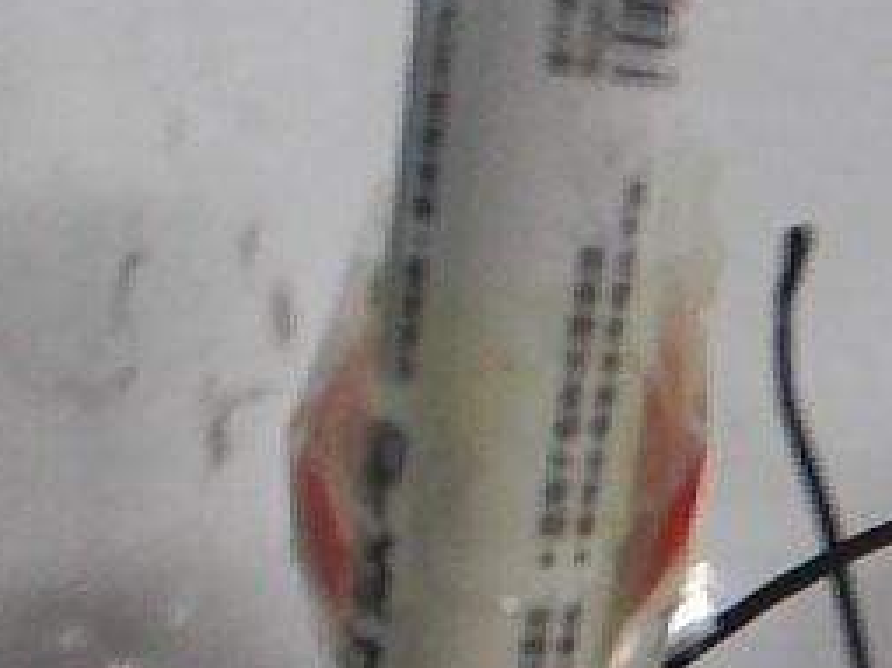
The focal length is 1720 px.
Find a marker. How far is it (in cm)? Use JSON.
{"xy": [498, 466], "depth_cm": 9.5}
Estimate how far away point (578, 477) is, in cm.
9.7
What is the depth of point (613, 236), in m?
0.093
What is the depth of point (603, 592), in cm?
10.2
